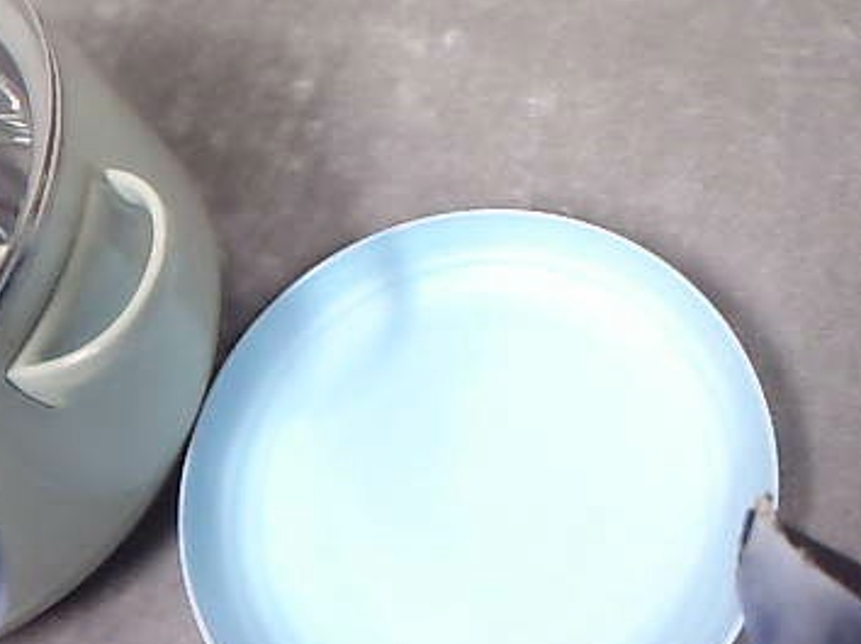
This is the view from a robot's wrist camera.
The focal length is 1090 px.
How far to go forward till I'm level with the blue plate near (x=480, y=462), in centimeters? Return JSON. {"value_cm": 22.6}
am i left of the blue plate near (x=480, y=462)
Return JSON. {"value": true}
